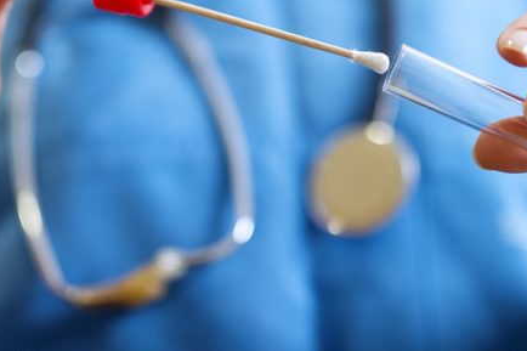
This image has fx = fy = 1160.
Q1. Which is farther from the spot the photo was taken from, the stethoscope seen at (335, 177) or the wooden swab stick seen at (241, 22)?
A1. The stethoscope.

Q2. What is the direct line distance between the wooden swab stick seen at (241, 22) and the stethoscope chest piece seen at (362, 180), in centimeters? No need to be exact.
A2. 16 centimeters.

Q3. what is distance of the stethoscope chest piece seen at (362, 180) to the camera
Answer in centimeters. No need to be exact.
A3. 52 centimeters.

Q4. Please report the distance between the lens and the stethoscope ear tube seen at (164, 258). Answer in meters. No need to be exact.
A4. 0.50 meters.

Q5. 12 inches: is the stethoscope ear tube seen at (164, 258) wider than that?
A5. No.

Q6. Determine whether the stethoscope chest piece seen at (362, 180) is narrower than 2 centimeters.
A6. No.

